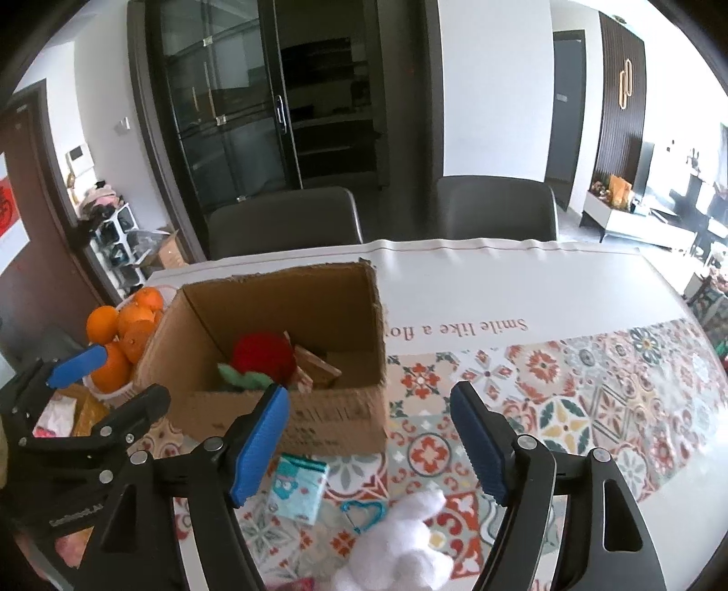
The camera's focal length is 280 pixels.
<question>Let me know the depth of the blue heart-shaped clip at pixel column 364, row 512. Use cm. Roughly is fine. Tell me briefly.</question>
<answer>The blue heart-shaped clip at pixel column 364, row 512 sits about 23 cm away.</answer>
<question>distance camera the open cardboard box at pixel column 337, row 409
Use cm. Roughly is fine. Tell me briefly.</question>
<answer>It's about 18 cm away.</answer>
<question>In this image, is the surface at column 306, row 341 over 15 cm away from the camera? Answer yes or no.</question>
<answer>Yes</answer>
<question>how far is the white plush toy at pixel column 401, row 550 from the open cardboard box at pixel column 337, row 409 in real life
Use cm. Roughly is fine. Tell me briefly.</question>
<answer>Estimated: 13 cm.</answer>
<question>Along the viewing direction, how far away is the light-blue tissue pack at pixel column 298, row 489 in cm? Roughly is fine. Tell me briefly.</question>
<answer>It's roughly 23 cm from the lens.</answer>
